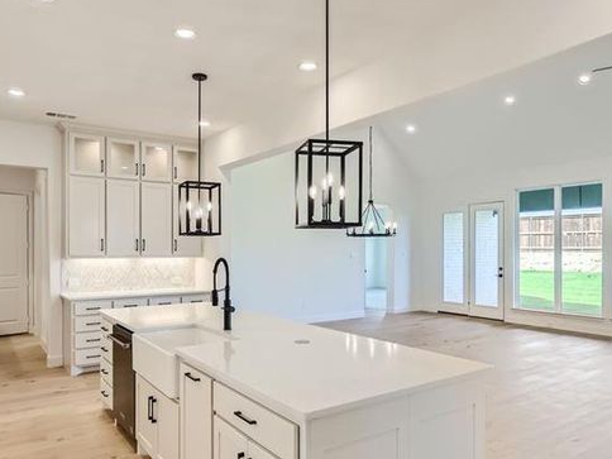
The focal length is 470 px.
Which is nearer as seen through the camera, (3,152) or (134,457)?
(134,457)

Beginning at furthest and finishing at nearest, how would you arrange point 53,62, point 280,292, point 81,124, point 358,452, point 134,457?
point 280,292 → point 81,124 → point 53,62 → point 134,457 → point 358,452

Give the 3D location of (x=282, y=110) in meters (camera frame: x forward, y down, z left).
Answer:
(5.05, -1.24, 0.25)

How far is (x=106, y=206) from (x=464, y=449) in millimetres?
5139

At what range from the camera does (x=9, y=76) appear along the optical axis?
4.21 m

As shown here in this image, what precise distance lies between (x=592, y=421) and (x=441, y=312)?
638 cm

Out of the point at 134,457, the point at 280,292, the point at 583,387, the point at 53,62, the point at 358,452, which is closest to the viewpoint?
the point at 358,452

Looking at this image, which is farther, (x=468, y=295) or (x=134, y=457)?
(x=468, y=295)

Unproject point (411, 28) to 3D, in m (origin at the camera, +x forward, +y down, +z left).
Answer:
(3.35, -1.37, -0.72)

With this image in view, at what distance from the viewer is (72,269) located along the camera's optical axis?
586 centimetres

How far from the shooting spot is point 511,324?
892cm

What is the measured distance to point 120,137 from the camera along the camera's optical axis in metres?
6.07

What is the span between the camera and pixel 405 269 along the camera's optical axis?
34.7 feet

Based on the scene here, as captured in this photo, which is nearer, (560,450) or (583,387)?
(560,450)

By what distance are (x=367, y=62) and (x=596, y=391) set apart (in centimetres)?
391

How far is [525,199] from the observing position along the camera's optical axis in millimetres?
9137

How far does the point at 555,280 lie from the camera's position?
28.1 feet

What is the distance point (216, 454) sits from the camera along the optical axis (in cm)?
212

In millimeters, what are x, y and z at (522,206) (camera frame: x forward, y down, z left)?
(9168, -412, -4127)

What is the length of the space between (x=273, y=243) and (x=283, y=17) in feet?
17.6

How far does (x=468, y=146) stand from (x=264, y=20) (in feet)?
22.1

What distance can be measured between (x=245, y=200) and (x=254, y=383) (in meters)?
6.14

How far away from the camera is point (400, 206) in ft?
34.2
